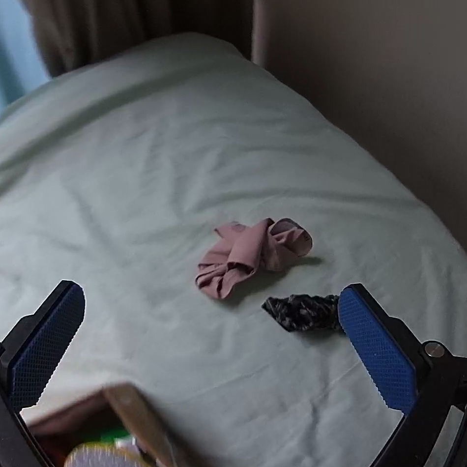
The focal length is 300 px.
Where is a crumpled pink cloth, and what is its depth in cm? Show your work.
Pixel: (252, 259)
Edge pixels: (195, 276), (298, 225)
Apparent span = √((298 − 195)² + (276 − 225)²) = 115 px
Real span ≈ 13.5 cm
Distance from the camera = focal length × real span / apparent span = 300 × 13.5 / 115 = 35.2 cm
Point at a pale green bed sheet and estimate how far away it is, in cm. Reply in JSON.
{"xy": [114, 193], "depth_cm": 42.9}
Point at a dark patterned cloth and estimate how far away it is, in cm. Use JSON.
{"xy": [304, 313], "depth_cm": 30.4}
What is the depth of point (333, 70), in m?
0.611
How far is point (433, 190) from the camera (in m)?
0.532
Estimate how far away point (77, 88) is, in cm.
49.3
